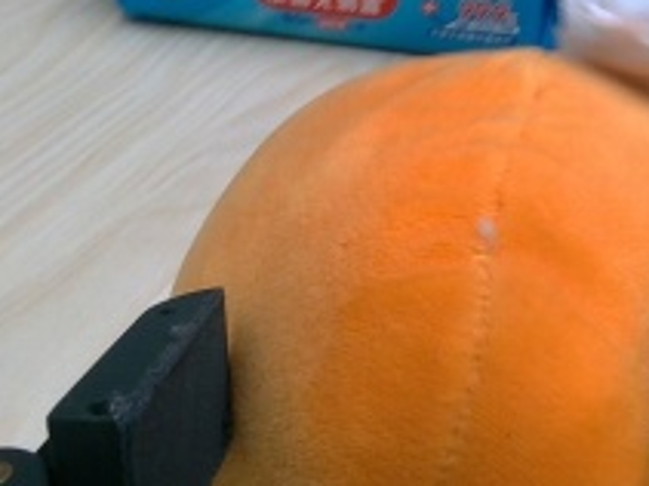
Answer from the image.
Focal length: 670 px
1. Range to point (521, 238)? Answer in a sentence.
Along the camera's viewing axis, point (521, 238) is 3.2 inches out.
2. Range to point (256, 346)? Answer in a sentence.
Along the camera's viewing axis, point (256, 346) is 3.6 inches out.
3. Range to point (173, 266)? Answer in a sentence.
Along the camera's viewing axis, point (173, 266) is 8.4 inches out.
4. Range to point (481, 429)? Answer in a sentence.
Along the camera's viewing axis, point (481, 429) is 3.0 inches out.
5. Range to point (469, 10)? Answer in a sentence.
Along the camera's viewing axis, point (469, 10) is 11.1 inches out.
